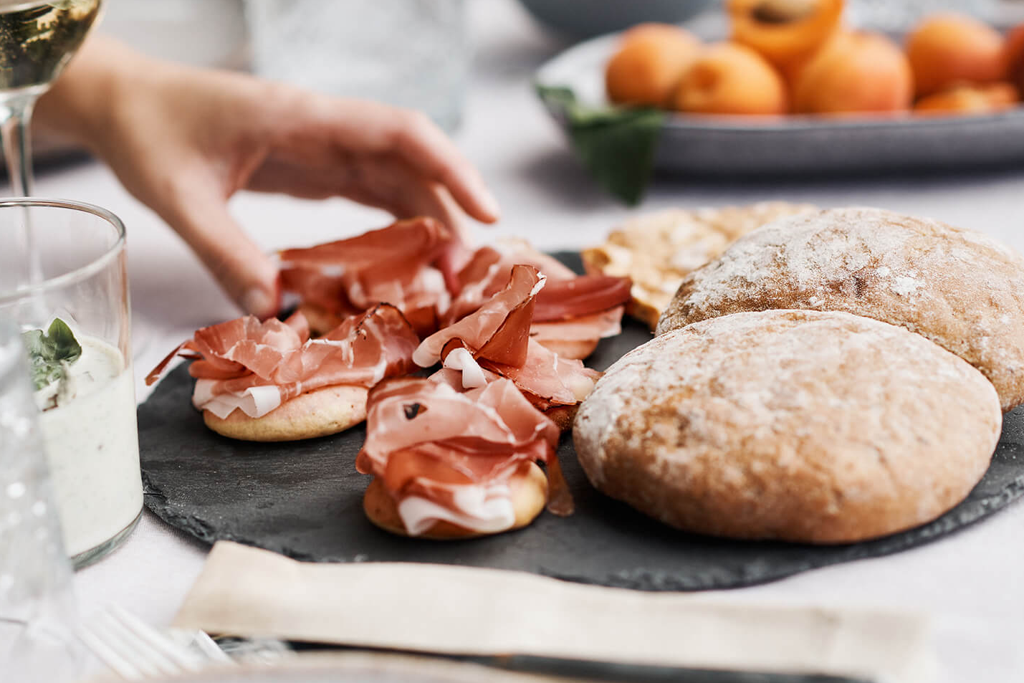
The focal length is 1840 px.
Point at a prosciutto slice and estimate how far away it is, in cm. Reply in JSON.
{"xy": [292, 360], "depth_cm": 59.7}
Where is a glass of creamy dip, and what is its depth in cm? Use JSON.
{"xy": [57, 336], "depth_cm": 52.1}
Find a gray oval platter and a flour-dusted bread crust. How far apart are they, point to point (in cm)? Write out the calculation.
Gray oval platter: pixel (567, 550), depth ≈ 51.9 cm
Flour-dusted bread crust: pixel (790, 430), depth ≈ 50.7 cm
Difference across the image ≈ 7.0 cm
Depth difference = 51.9 - 50.7 = 1.2 cm
Distance = √(difference across the image² + depth difference²) = √(7.0² + 1.2²) = 7.1 cm
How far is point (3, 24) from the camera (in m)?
0.60
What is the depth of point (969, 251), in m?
0.58
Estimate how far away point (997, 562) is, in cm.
51.2
